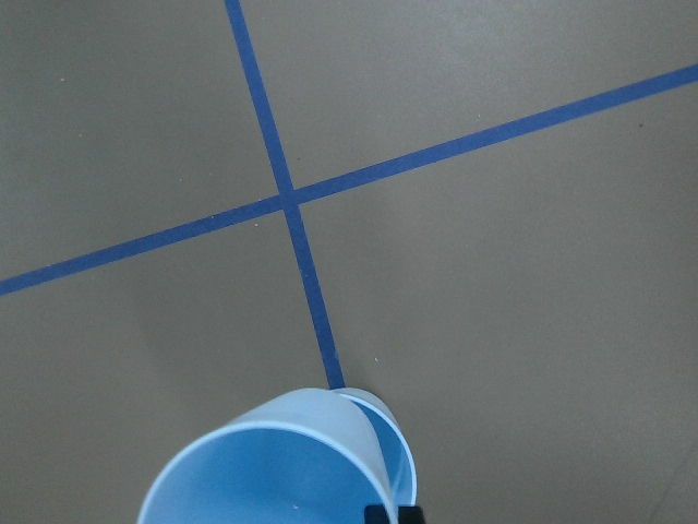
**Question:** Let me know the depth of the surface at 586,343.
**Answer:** Roughly 292 mm.

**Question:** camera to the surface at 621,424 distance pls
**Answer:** Roughly 286 mm.

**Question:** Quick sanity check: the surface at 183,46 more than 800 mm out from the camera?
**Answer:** Nope.

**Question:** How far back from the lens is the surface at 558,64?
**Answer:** Roughly 307 mm.

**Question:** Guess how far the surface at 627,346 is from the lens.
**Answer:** Roughly 289 mm.

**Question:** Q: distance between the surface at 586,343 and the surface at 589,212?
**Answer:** Roughly 77 mm.

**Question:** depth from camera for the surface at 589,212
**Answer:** Roughly 298 mm.

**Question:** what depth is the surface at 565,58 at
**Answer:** Roughly 307 mm.

